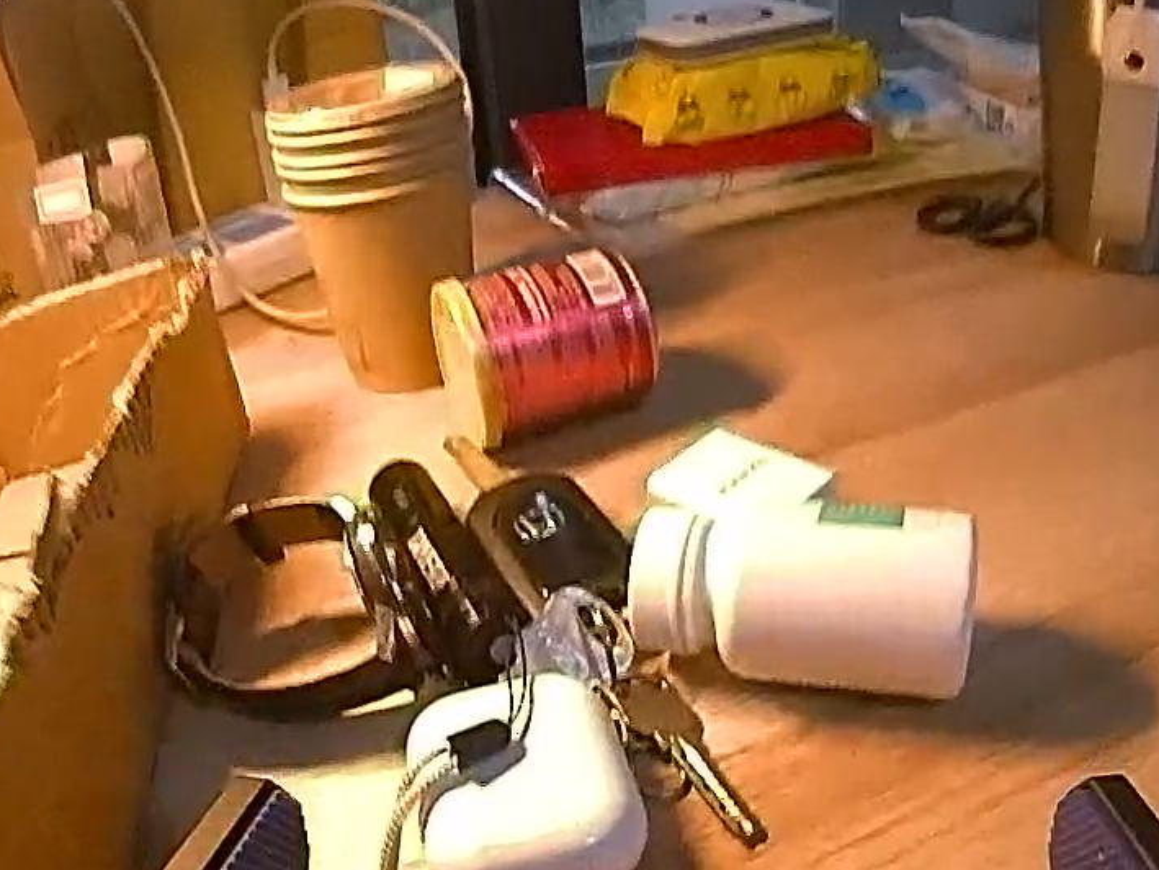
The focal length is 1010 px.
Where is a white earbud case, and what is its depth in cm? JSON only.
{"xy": [538, 798], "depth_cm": 18.5}
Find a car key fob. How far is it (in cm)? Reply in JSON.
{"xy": [546, 529], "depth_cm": 26.5}
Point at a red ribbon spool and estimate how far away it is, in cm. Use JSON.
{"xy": [554, 340], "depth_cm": 29.9}
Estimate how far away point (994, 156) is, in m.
0.524
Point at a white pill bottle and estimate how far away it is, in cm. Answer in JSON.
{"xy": [824, 594], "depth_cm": 21.0}
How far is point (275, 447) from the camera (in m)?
0.342
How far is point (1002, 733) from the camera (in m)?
0.216
